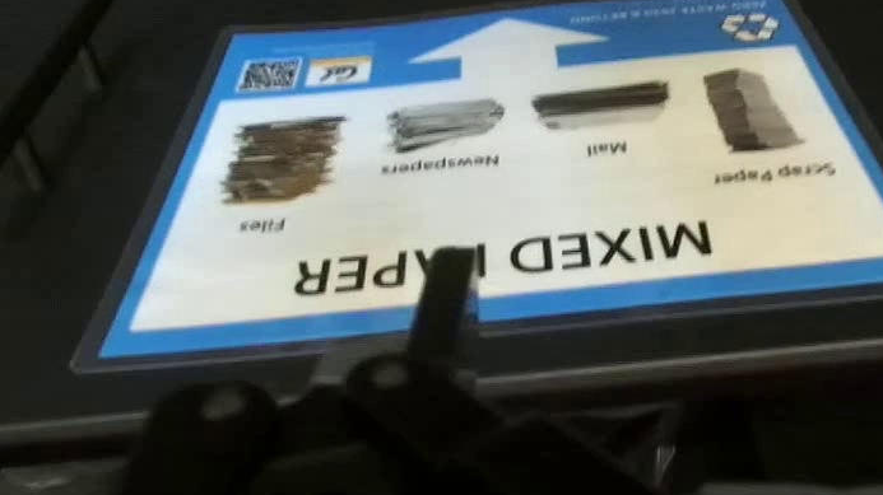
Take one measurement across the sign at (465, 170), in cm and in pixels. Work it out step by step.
Physical size ≈ 28.7 cm
Edge pixels: (153, 198), (869, 136)
Size in the image = √((869 − 153)² + (198 − 136)²) = 719 px
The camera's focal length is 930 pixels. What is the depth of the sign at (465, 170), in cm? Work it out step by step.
Distance = focal length × physical size ÷ size in the image = 930 × 28.7 ÷ 719 = 37.1 cm
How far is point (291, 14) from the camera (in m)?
0.50
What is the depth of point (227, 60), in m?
0.46
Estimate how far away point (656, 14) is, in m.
0.47
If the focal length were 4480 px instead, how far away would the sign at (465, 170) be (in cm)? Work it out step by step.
Distance = focal length × physical size ÷ size in the image = 4480 × 28.7 ÷ 719 = 178.8 cm
